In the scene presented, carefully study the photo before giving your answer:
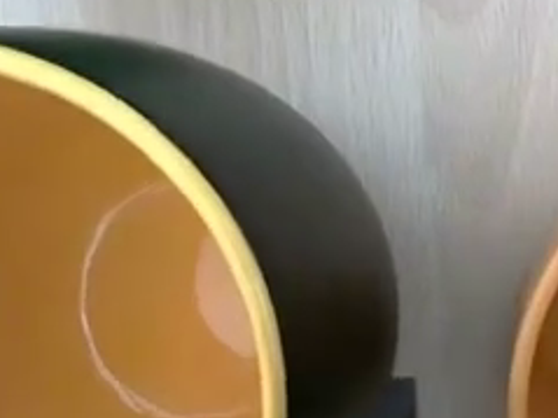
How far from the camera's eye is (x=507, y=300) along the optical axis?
0.198 metres

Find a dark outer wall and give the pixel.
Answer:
[321, 232]

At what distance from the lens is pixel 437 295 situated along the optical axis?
0.202 meters

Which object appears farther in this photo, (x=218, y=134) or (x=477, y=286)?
(x=477, y=286)

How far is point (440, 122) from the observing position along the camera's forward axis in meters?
0.202

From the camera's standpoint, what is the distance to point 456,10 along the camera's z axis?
20.2cm

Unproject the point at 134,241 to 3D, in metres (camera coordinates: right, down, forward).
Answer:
(-0.034, 0.009, 0.199)

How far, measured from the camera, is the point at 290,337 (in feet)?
0.325

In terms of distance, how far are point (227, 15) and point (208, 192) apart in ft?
0.431

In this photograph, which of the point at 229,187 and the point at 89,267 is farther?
the point at 89,267

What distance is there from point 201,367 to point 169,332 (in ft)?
0.040

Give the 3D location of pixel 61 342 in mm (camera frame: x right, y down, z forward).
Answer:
(-48, 31, 187)

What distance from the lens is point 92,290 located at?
0.636ft

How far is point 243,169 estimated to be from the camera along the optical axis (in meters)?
0.106

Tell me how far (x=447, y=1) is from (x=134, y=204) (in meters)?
0.096

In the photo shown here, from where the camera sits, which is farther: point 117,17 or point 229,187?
point 117,17

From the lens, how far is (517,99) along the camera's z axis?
0.198 metres

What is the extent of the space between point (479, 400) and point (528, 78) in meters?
0.089
